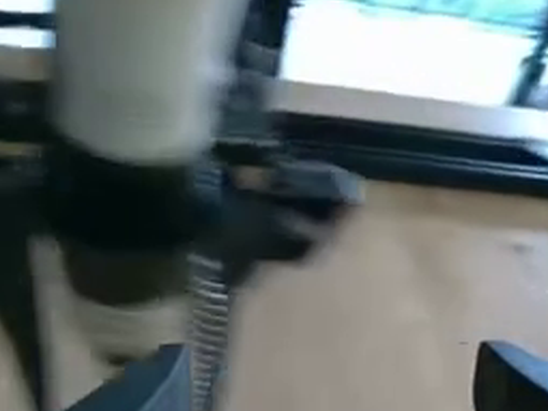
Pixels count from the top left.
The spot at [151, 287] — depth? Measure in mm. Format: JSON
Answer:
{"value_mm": 241}
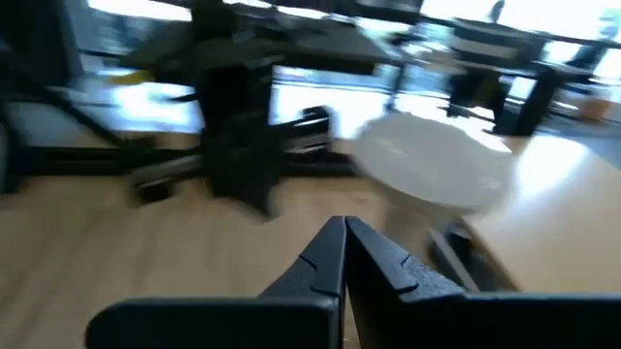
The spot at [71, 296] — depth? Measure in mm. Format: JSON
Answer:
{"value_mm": 396}
